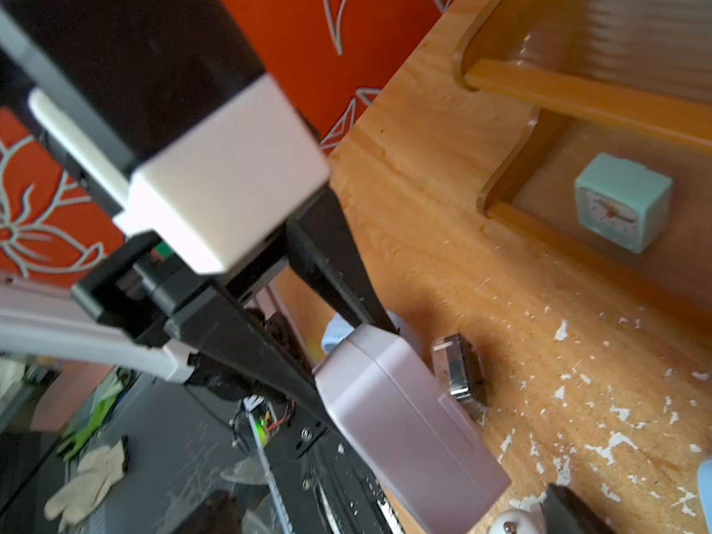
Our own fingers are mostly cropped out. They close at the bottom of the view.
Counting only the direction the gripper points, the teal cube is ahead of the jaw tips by 22.4 centimeters.
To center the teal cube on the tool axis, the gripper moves 17.4 centimeters to the right and 2.2 centimeters up.
